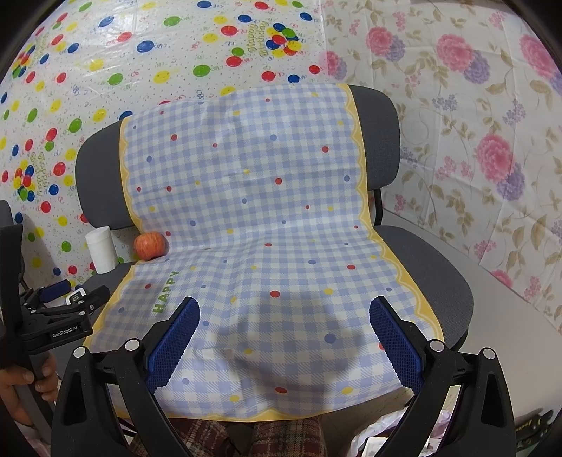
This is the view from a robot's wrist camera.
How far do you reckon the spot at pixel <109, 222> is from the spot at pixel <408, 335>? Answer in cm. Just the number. 61.7
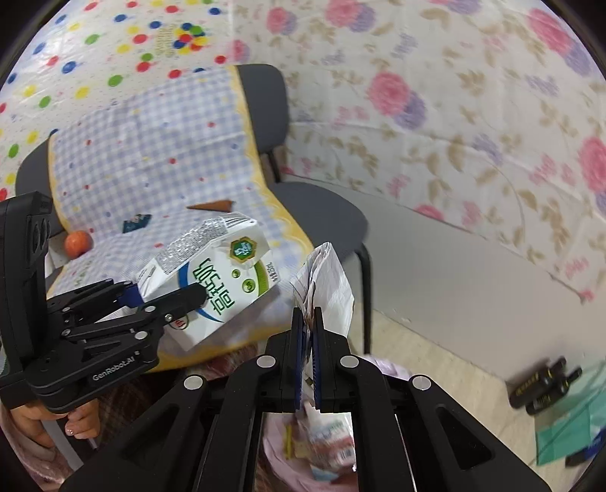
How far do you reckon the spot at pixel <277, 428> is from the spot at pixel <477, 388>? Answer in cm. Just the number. 63.1
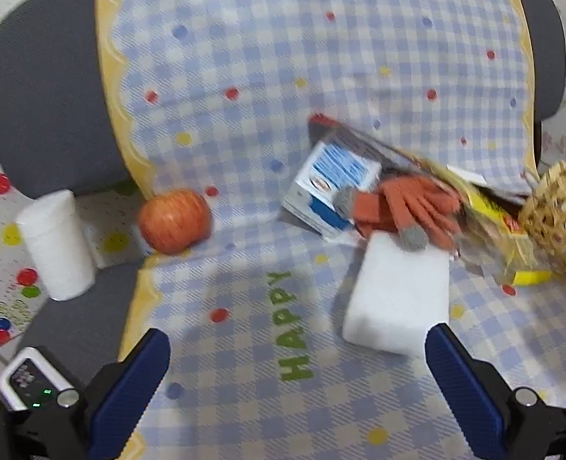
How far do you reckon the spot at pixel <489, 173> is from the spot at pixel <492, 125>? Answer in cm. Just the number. 7.4
